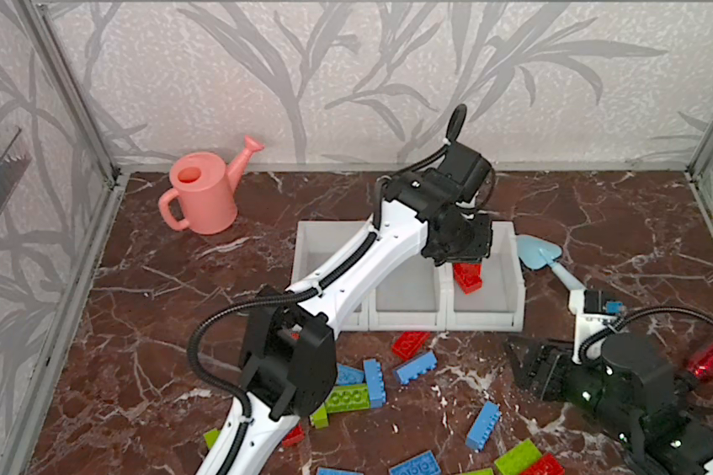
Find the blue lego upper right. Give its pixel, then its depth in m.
(428, 362), 0.936 m
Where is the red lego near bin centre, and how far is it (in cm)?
(408, 345), 95.6 cm
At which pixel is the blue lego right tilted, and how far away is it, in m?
(487, 418), 0.878 m
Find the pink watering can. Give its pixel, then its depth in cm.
(206, 189), 105.6 cm
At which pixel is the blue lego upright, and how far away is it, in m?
(372, 371), 0.937 m
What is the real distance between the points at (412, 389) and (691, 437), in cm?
41.0
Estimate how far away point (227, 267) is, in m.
1.084
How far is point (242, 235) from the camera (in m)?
1.131
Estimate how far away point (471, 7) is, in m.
1.015
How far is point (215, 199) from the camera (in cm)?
108.2
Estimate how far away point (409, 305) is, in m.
1.016
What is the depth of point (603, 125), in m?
1.210
